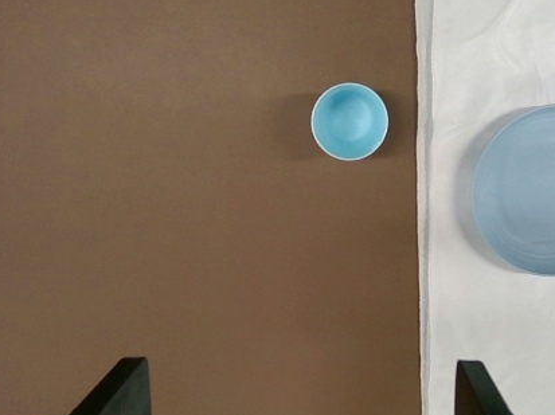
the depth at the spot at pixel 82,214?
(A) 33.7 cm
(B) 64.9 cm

(B)

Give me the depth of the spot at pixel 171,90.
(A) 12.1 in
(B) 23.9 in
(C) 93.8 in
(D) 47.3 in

(B)

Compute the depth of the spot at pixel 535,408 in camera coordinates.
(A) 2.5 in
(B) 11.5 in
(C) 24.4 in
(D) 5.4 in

(C)

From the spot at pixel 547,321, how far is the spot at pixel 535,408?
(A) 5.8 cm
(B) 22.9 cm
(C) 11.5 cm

(C)

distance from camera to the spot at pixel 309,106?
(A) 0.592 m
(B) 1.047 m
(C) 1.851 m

(A)

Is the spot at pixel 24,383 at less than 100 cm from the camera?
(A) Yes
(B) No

(A)

